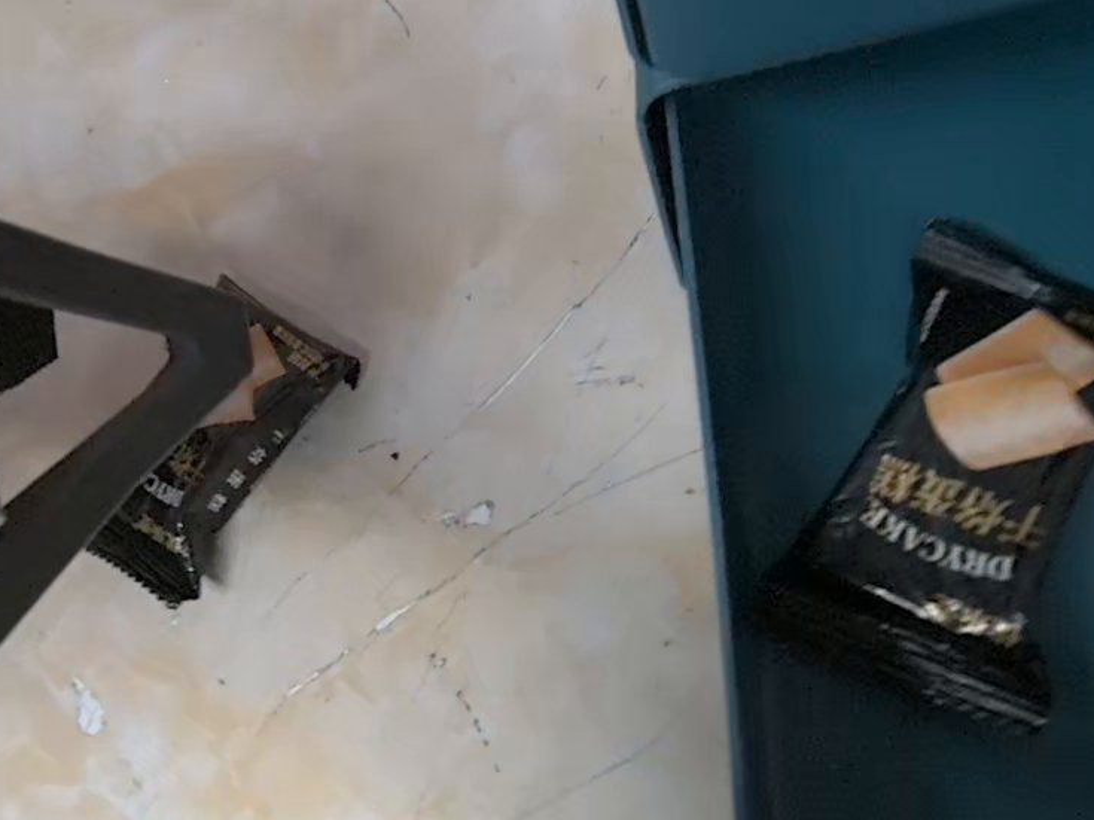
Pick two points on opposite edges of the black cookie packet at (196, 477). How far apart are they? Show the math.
Real span ≈ 7.6 cm
Endpoints: (133, 579), (293, 324)
Span in pixels = sqrt((293 - 133)^2 + (579 - 324)^2) = 301 px
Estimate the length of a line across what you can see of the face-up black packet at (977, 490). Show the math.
Real span ≈ 8.2 cm
Endpoints: (890, 680), (1074, 284)
Span in pixels = sqrt((1074 - 890)^2 + (680 - 284)^2) = 437 px
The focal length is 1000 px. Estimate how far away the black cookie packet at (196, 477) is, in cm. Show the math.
Depth = focal length * real span / span in pixels = 1000 * 7.6 / 301 = 25.2 cm
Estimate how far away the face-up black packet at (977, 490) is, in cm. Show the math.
Depth = focal length * real span / span in pixels = 1000 * 8.2 / 437 = 18.8 cm
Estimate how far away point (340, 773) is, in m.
0.243
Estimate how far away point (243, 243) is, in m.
0.302
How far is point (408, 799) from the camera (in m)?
0.235
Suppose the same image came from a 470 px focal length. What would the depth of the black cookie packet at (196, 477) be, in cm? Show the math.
Depth = focal length * real span / span in pixels = 470 * 7.6 / 301 = 11.9 cm
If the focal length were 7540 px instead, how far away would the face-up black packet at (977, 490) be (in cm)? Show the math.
Depth = focal length * real span / span in pixels = 7540 * 8.2 / 437 = 141.5 cm
